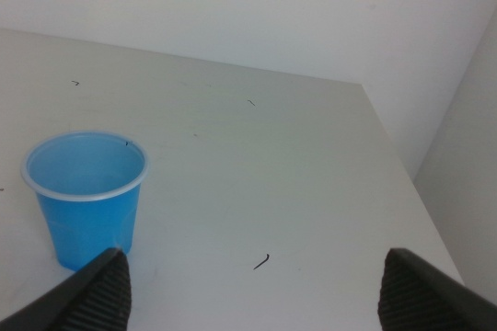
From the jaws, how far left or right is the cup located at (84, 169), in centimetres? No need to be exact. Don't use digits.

eleven centimetres to the left

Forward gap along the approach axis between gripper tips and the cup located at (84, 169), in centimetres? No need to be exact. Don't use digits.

seventeen centimetres

